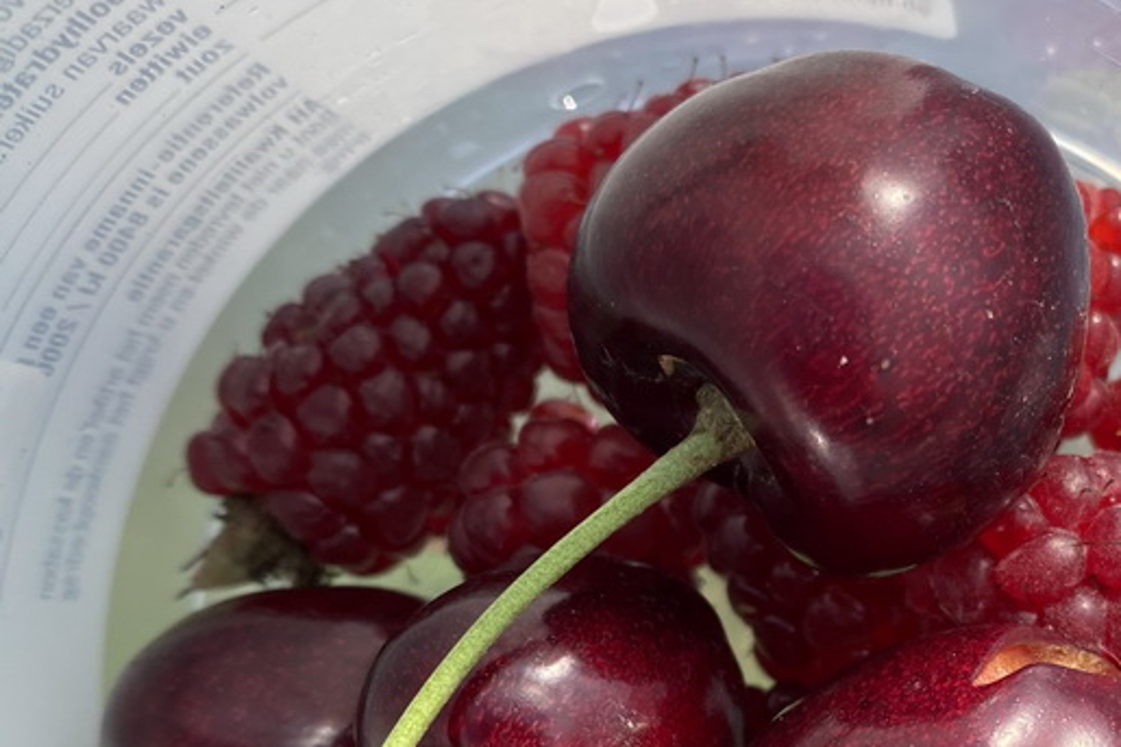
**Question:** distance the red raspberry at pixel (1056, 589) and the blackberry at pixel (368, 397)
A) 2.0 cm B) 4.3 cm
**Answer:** B)

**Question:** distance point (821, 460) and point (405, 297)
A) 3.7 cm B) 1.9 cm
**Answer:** A)

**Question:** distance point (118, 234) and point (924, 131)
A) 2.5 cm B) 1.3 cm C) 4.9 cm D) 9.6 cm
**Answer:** C)

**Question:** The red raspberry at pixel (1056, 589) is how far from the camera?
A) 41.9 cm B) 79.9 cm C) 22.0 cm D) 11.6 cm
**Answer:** D)

